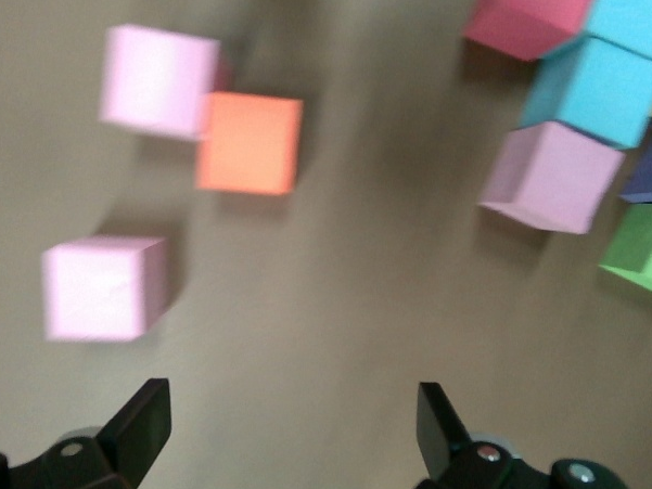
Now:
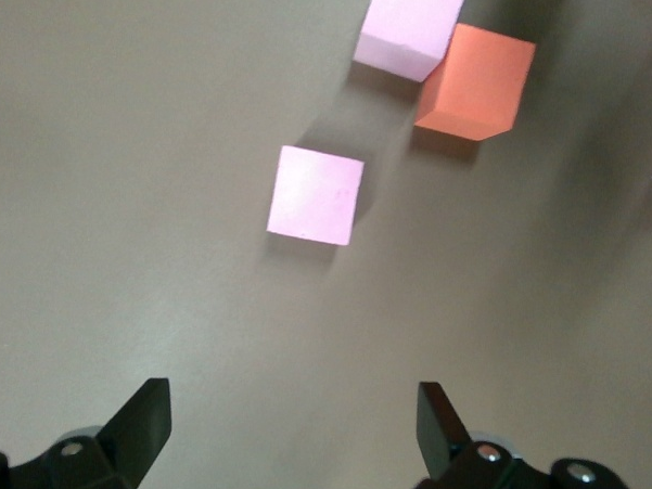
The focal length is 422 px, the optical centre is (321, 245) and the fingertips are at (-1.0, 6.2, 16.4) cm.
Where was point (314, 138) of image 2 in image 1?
[111, 219]
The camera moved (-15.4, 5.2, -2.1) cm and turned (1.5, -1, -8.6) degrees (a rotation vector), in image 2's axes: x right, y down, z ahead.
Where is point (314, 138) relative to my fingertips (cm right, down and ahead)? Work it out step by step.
Match in image 1: (111, 219)
Lens distortion: small
With the camera's turn undone = (111, 219) rotated by (-1.5, 1, 8.6) degrees = (126, 200)
Parallax in x = 126 - 314 = -188 px
Pixels from centre = 126 - 321 = -195 px
Depth = (focal length * move right - pixels from centre * move ahead) / parallax = (422 * (-15.4) - (-195) * (-2.1)) / (-188) = (-6498.8 - 409.5) / (-188) = -6908.3 / (-188) = 36.7 cm
Right of the camera = (x - centre x) * depth / focal length = (314 - 321) * 36.7 / 422 = -0.6 cm
Down from the camera = (y - centre y) * depth / focal length = (138 - 245) * 36.7 / 422 = -9.3 cm
From the fingertips = (right, down, depth) - fingertips = (-0.6, -9.3, 36.7) - (-1.0, 6.2, 16.4) = (0.4, -15.5, 20.3) cm
Between the fingers? no
